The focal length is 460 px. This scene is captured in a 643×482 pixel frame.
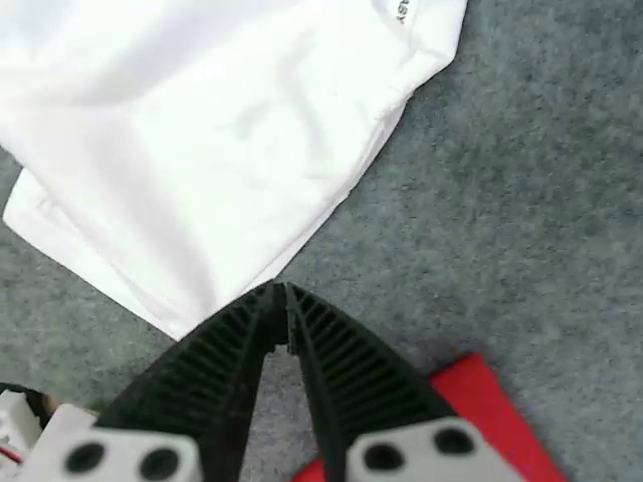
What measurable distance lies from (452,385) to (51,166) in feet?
0.71

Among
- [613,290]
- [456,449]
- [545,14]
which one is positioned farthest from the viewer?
[613,290]

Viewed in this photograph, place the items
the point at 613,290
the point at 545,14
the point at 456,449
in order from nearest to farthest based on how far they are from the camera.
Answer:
the point at 456,449 < the point at 545,14 < the point at 613,290

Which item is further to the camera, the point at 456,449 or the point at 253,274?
the point at 253,274

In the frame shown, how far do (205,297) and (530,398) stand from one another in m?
0.19

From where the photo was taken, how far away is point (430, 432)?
0.08 meters

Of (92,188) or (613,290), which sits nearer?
(92,188)

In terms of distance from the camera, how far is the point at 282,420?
242mm

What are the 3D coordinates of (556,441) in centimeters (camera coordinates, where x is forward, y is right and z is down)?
(26.8, 14.1, 12.1)

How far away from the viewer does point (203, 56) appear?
0.618 feet

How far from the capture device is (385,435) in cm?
7.6

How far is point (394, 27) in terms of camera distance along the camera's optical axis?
19.0cm

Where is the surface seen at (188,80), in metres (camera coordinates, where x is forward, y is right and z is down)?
(0.191, -0.053, -0.064)

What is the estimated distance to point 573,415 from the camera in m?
0.26

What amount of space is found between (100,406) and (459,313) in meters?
0.19

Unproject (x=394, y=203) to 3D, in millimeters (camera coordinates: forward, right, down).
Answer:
(215, 37, -15)

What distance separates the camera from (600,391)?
26.0 centimetres

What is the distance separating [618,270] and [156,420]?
24.0 cm

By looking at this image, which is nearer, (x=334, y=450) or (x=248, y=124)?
(x=334, y=450)

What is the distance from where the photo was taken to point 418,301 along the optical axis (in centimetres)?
23.2

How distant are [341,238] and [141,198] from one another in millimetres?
93

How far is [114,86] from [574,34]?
19.8 centimetres

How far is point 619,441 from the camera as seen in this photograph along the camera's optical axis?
0.27 meters
